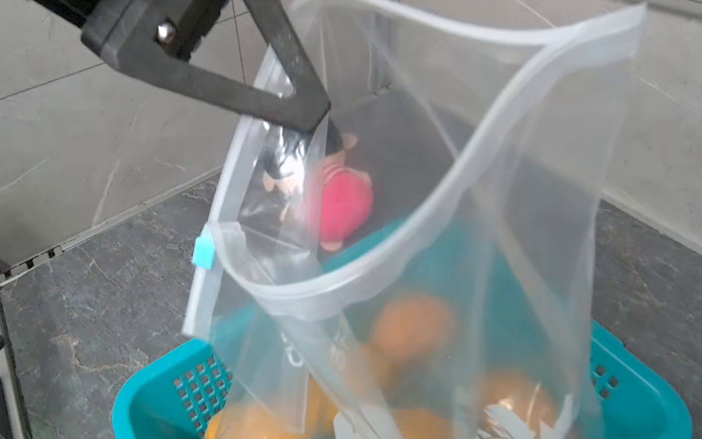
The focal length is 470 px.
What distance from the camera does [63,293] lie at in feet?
1.790

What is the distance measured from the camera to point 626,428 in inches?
14.86

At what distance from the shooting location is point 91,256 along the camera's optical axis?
0.587 m

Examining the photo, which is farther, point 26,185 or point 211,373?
point 26,185

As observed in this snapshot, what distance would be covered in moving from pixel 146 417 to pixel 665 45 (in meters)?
0.628

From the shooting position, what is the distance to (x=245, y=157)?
7.07 inches

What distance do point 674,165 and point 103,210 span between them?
2.498 feet

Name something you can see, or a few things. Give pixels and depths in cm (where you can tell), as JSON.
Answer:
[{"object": "zipper bag", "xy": [445, 240]}, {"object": "blue slider", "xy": [202, 250], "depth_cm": 18.9}]

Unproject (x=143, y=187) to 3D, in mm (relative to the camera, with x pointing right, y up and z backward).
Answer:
(-334, 47, -713)

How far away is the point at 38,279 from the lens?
1.834 feet

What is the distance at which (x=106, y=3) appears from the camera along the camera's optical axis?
152mm

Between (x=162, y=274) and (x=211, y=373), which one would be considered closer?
(x=211, y=373)

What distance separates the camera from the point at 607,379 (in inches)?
15.29

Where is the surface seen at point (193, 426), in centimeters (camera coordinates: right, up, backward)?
(-14.1, -17.1, -40.0)

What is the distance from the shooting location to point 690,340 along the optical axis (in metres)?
0.514

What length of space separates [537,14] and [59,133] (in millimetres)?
653

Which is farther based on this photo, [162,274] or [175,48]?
[162,274]

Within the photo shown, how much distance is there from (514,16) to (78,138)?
0.623m
